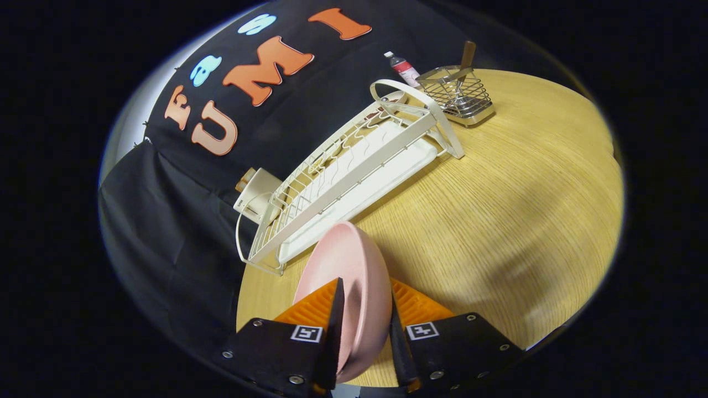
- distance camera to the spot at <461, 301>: 10.7 cm
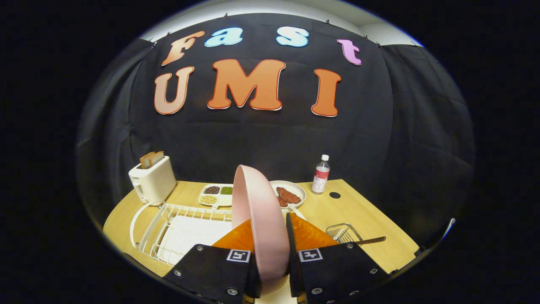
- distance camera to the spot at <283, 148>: 67.2 cm
